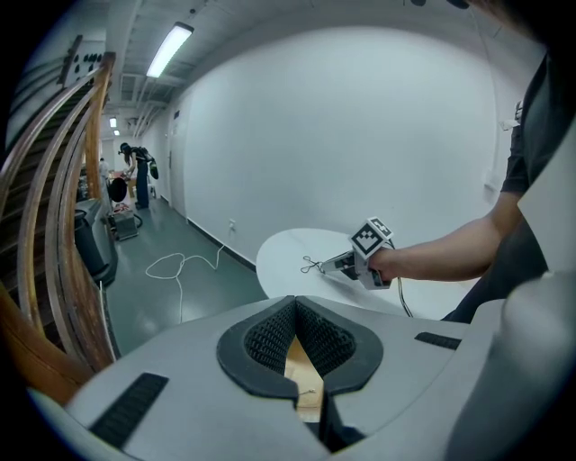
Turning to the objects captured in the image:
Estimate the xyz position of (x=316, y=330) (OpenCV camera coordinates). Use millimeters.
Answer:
(16, 65, 74)

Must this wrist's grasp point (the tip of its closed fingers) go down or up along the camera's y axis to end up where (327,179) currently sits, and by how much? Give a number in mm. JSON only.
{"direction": "up", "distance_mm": 346}

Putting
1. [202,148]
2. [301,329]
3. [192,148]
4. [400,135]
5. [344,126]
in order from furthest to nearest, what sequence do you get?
1. [192,148]
2. [202,148]
3. [344,126]
4. [400,135]
5. [301,329]

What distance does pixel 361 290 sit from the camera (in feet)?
1.202

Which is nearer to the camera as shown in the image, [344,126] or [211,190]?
[344,126]

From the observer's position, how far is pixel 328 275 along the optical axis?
1.340 ft

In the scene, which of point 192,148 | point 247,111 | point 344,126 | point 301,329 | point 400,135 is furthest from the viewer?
point 192,148

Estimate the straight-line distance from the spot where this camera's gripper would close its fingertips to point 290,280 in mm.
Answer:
268

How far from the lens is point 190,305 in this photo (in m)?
0.844

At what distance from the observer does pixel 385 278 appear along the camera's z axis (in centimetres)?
27.3

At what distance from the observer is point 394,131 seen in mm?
498

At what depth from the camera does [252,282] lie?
123.6 centimetres

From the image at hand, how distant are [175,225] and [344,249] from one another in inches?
93.54

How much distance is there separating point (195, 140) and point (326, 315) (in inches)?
81.39

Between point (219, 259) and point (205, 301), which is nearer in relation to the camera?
point (205, 301)

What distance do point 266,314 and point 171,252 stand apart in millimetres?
1831

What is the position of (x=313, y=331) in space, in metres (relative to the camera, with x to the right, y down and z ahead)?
(0.015, 0.067, 0.077)

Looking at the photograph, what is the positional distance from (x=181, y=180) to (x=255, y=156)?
5.472 feet

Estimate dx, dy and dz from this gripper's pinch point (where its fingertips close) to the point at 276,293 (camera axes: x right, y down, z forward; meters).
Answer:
(-0.044, 0.103, 0.203)

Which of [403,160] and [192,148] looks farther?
[192,148]

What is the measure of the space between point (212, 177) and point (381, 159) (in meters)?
1.485

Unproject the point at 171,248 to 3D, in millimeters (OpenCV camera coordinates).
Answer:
(-1439, 231, 1315)

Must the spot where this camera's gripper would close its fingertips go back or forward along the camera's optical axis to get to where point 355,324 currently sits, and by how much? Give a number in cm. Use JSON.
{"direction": "back", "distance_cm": 5.2}

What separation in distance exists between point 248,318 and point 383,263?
0.305m

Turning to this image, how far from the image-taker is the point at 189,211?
1794 millimetres

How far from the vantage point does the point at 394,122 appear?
0.480 metres

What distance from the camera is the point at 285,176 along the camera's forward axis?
0.876 m
